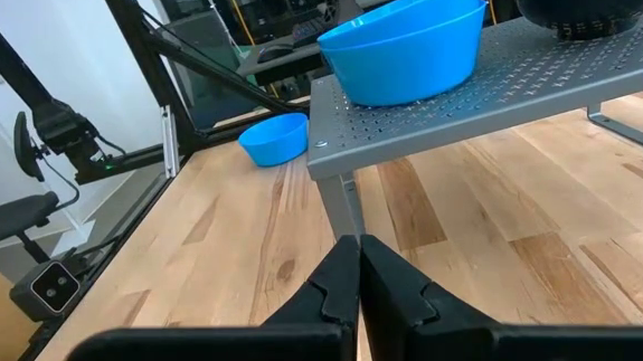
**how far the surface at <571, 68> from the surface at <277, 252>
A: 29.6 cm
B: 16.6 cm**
A

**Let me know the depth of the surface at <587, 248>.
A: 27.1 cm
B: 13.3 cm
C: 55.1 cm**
A

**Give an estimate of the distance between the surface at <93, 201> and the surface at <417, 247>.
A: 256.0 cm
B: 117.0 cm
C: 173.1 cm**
A

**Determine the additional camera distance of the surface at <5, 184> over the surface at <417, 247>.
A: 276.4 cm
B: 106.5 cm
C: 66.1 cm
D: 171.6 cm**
D

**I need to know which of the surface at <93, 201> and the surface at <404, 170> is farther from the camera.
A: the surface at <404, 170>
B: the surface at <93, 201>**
B

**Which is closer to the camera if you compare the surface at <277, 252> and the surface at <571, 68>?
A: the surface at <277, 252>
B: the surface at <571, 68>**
B

